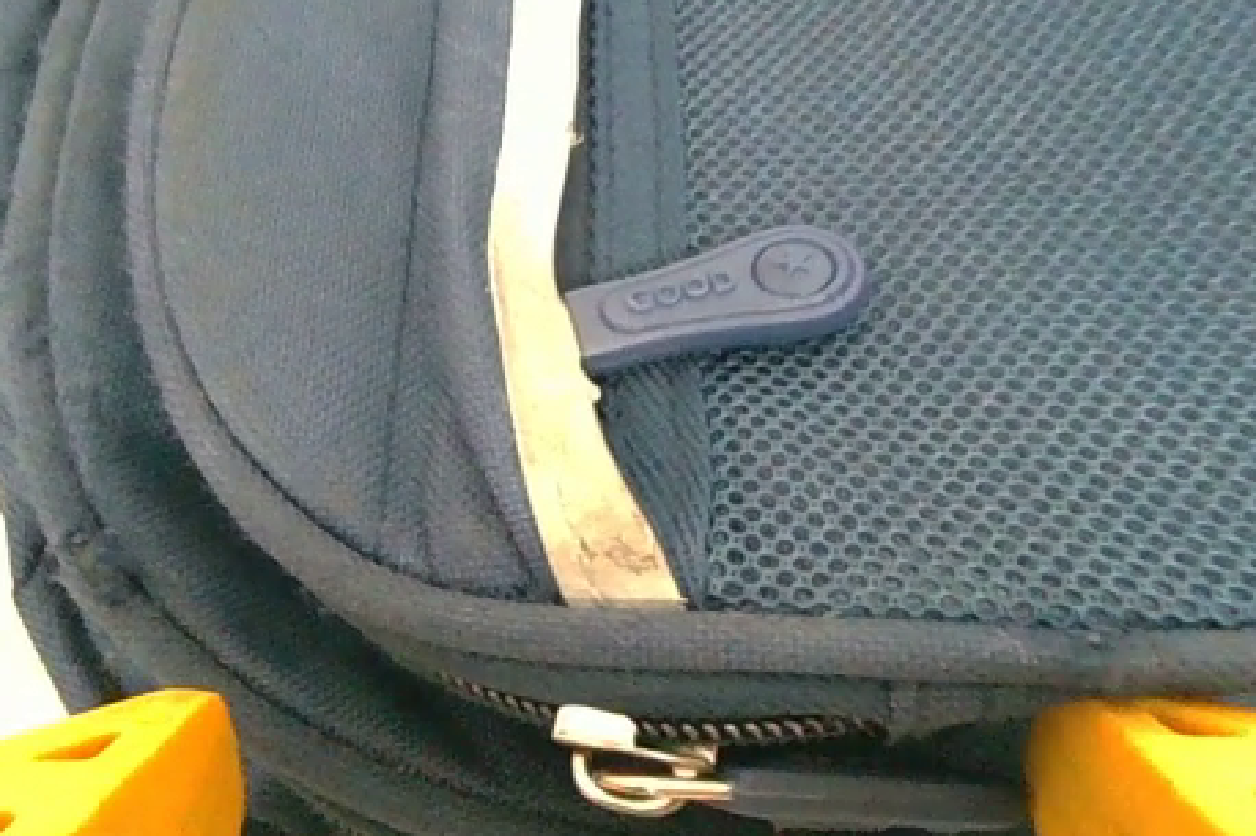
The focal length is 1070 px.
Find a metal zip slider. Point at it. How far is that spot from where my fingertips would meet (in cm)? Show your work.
Where the fingertips would meet: pixel (623, 728), depth: about 9.4 cm
Metal zip slider: pixel (634, 777), depth: about 9.0 cm
Forward = object depth - fingertip depth = 9.0 - 9.4 = -0.4 cm
Right of the fingertips: about 0.1 cm
Down from the fingertips: about 0.3 cm
Total distance = sqrt(forward^2 + right^2 + down^2) = sqrt((-0.4)^2 + 0.1^2 + 0.3^2) = 0.5 cm
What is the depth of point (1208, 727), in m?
0.078
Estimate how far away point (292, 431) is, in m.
0.101
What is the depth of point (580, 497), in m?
0.093
